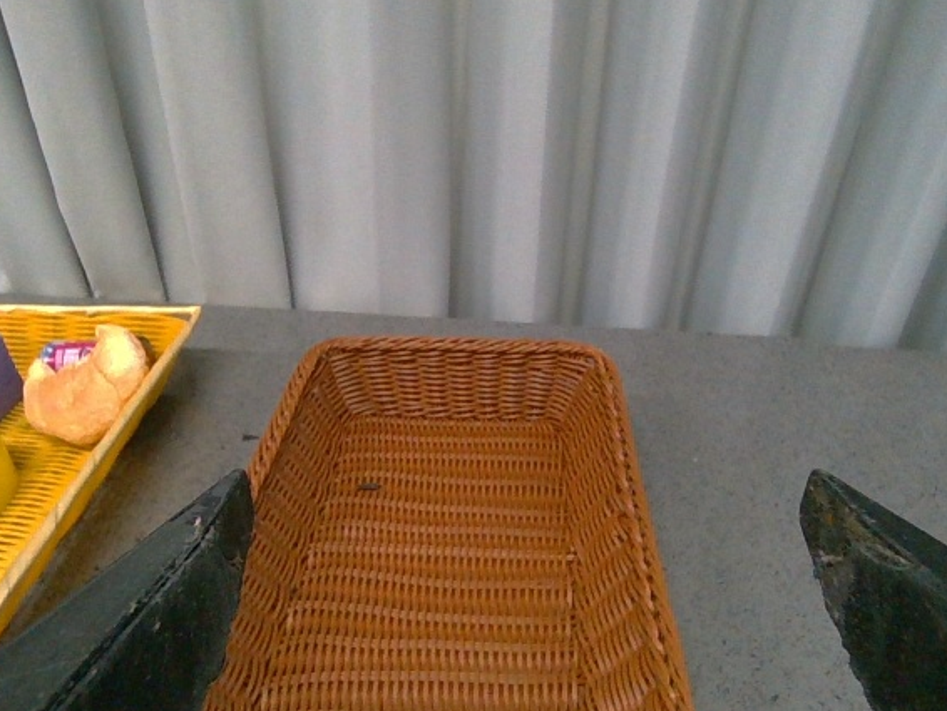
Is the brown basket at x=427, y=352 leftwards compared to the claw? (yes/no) yes
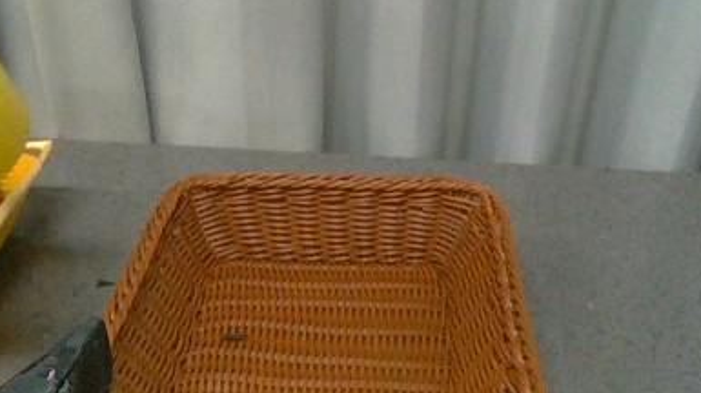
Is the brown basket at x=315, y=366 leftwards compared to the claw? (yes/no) yes
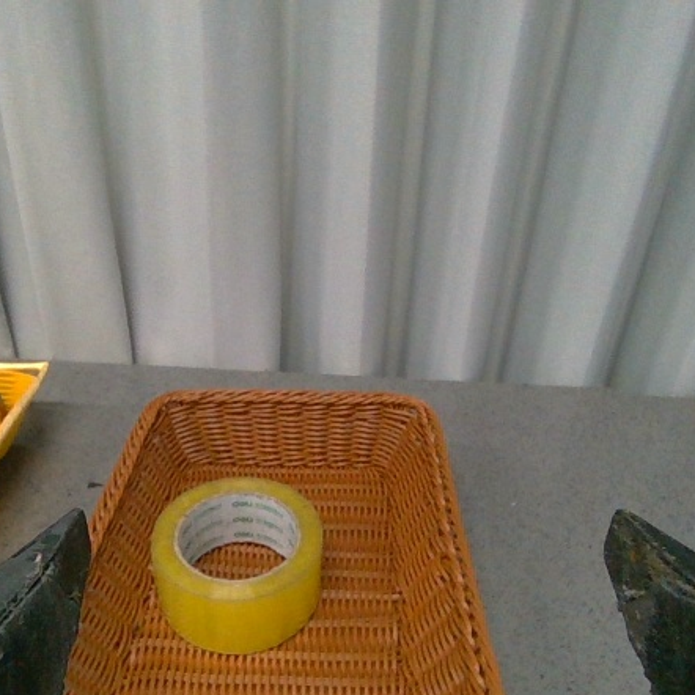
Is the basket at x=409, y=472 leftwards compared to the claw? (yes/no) no
